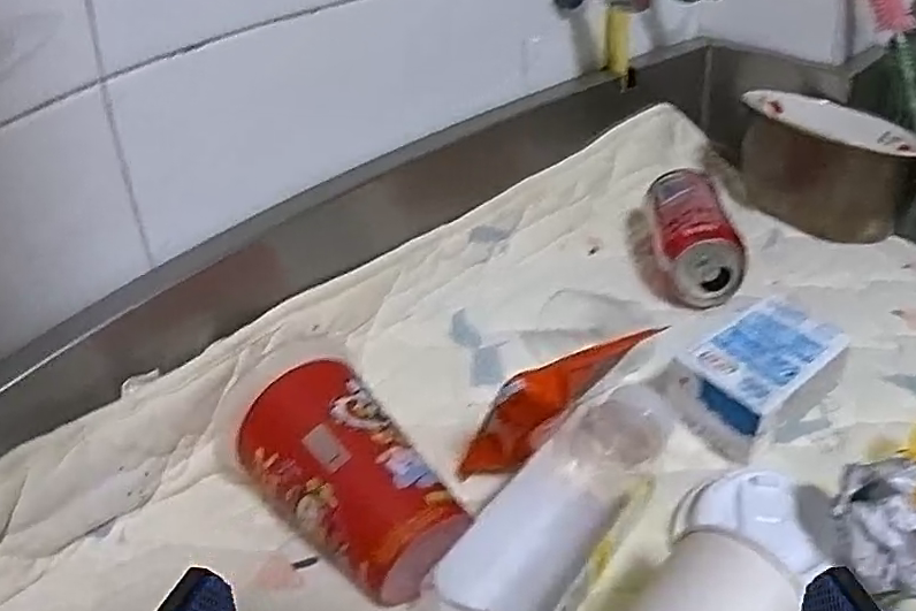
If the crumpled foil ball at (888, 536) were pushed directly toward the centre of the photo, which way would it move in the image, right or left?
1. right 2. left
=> 2. left
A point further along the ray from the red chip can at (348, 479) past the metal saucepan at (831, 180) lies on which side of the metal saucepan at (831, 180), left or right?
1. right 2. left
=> 1. right
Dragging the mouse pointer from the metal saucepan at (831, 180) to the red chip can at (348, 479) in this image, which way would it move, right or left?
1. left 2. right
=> 1. left
